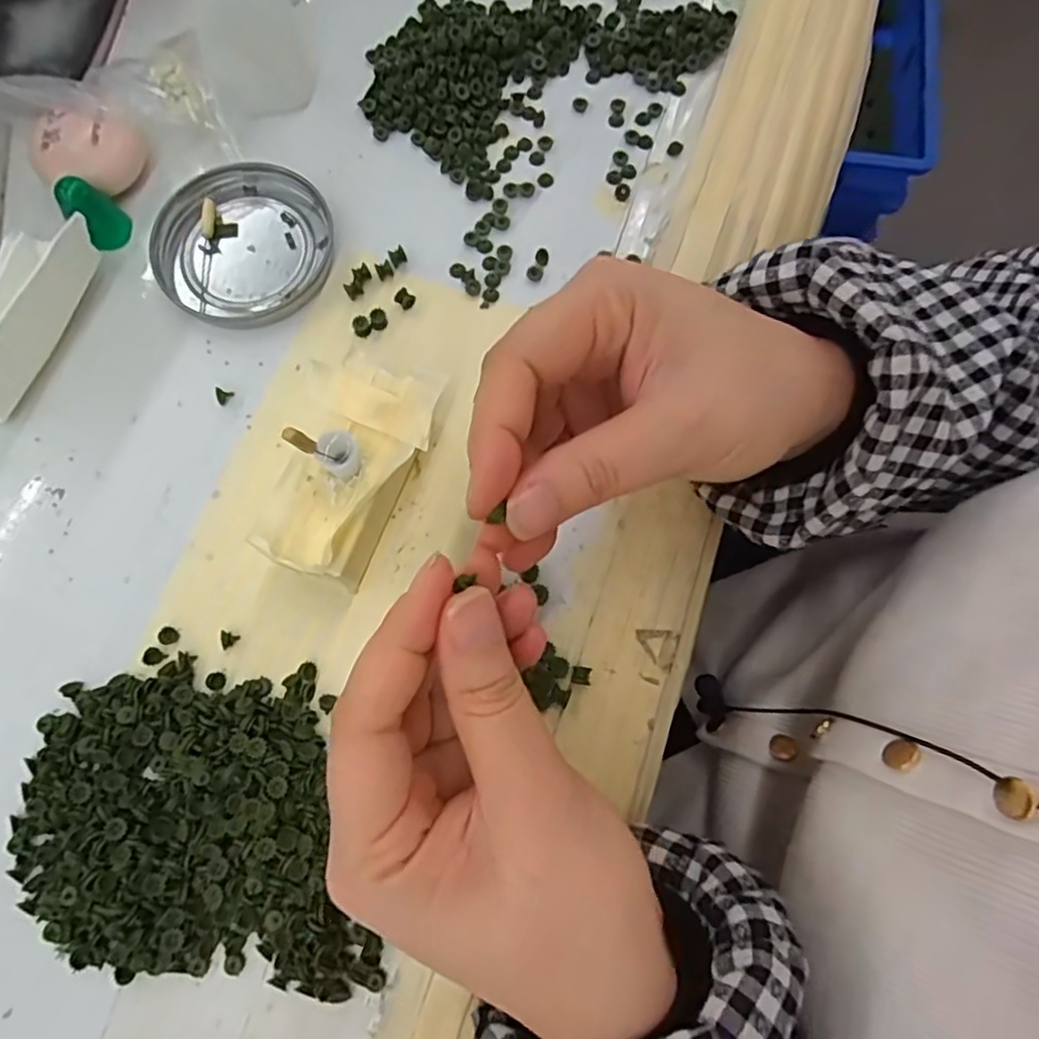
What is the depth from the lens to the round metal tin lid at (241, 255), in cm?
29.4
